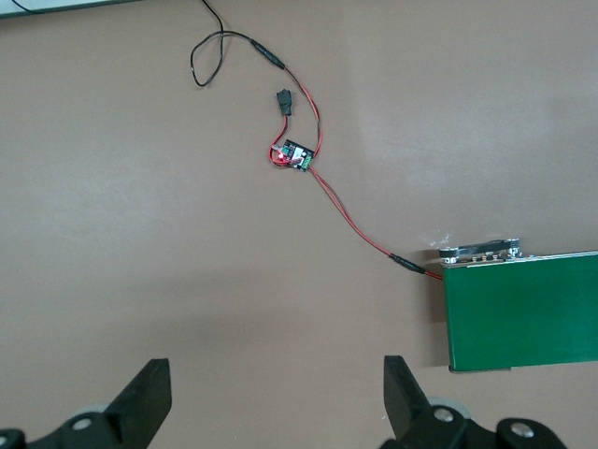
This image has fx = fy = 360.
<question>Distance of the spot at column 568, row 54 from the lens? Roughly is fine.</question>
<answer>Estimated at 54 cm.</answer>
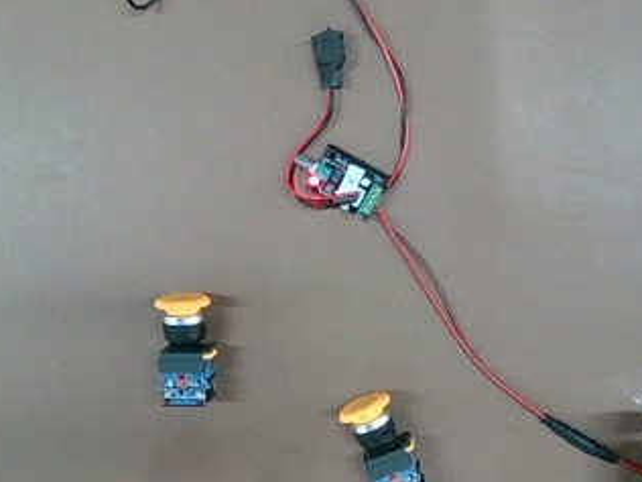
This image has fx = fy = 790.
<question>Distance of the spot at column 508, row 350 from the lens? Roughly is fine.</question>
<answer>Estimated at 55 cm.</answer>
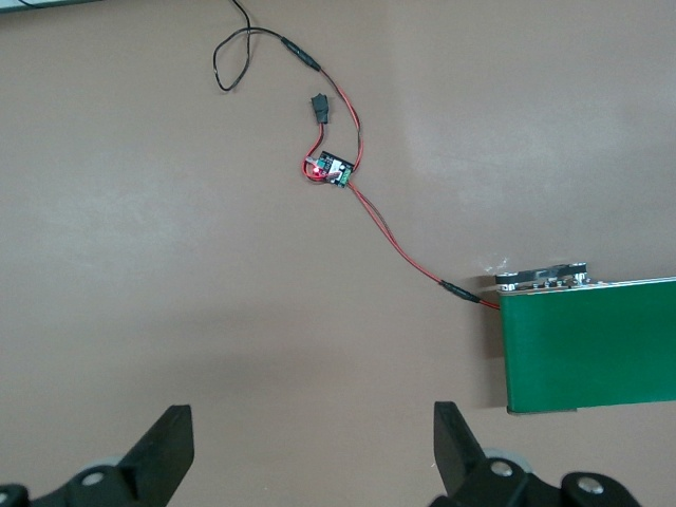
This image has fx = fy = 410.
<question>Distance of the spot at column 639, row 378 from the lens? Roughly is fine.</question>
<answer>Estimated at 49 cm.</answer>
